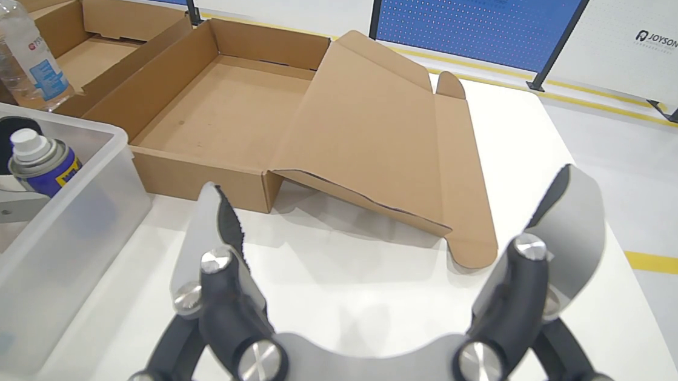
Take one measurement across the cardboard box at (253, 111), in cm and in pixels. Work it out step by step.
Physical size ≈ 47.9 cm
Edge pixels: (125, 81), (479, 165)
Size in pixels = √((479 − 125)² + (165 − 81)²) = 364 px
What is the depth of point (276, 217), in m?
0.32
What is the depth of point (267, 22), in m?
2.38
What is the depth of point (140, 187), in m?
0.27
